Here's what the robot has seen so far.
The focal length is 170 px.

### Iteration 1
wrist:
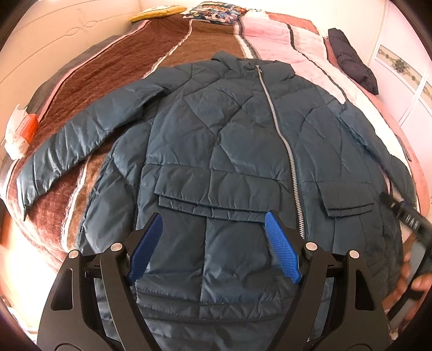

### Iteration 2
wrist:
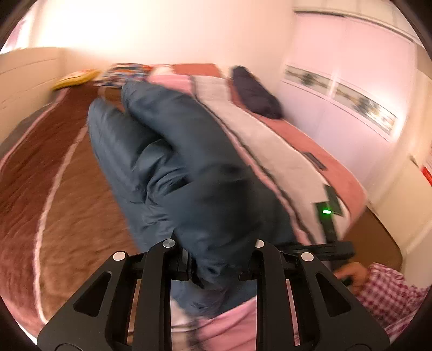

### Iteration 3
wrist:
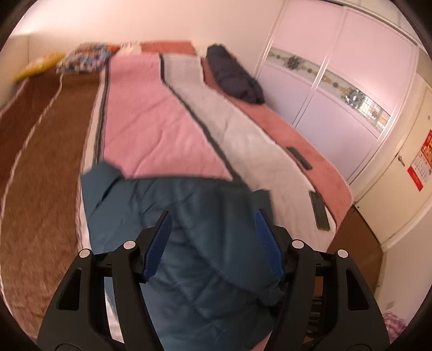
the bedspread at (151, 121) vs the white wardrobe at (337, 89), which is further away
the white wardrobe
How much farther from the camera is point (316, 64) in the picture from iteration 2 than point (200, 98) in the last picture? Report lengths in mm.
501 mm
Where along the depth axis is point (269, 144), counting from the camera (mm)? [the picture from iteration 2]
roughly 762 mm
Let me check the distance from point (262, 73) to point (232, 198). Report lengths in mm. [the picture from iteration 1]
roughly 359 mm
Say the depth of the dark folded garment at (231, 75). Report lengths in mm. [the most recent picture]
roughly 1024 mm
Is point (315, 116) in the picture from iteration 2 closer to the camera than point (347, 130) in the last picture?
no
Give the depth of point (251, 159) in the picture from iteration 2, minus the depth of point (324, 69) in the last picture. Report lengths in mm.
-520 mm
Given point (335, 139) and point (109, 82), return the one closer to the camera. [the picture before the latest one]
point (109, 82)
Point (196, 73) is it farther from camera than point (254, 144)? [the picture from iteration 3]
yes
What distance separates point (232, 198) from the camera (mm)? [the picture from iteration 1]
roughly 183 mm
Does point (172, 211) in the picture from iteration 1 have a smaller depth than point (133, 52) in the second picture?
yes
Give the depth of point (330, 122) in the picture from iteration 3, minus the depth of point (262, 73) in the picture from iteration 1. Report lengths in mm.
925 mm
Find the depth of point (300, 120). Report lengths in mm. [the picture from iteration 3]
roughly 1569 mm
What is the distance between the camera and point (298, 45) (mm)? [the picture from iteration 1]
roughly 787 mm
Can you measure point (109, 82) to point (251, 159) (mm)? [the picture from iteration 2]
roughly 1107 mm
